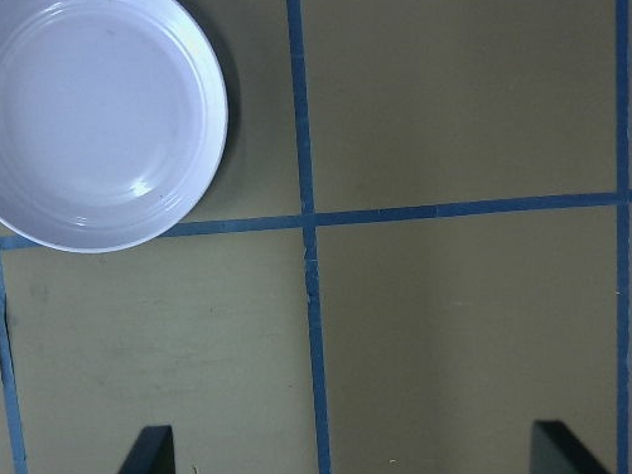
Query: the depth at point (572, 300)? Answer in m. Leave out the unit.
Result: 0.455
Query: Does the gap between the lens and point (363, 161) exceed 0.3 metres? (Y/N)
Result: Y
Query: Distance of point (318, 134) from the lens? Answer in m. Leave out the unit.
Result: 0.431
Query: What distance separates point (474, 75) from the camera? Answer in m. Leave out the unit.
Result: 0.429
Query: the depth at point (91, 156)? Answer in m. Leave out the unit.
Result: 0.426
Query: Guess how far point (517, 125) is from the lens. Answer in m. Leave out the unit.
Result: 0.435
